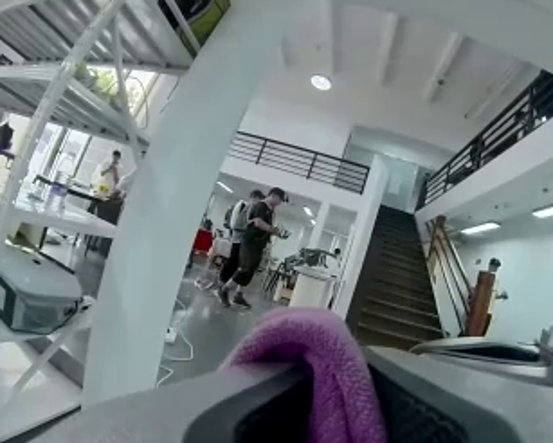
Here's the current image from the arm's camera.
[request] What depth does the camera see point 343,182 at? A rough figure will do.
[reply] Roughly 667 centimeters.
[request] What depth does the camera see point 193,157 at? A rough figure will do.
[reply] Roughly 108 centimeters.
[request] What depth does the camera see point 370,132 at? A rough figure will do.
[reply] Roughly 658 centimeters.
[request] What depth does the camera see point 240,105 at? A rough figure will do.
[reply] Roughly 122 centimeters.
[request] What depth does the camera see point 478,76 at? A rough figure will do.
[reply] Roughly 450 centimeters.
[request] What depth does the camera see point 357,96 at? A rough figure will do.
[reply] Roughly 663 centimeters.
